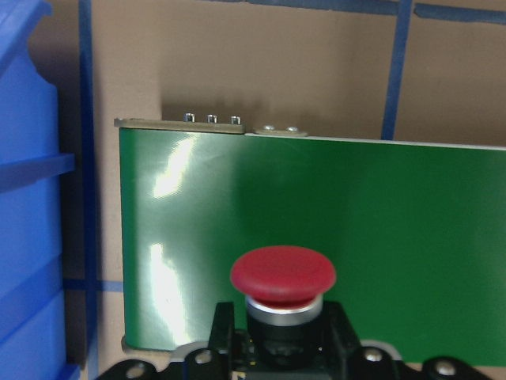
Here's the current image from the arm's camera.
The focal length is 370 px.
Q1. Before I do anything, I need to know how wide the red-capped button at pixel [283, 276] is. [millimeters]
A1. about 42 millimeters

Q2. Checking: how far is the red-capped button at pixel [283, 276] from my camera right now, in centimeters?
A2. about 14.1 centimeters

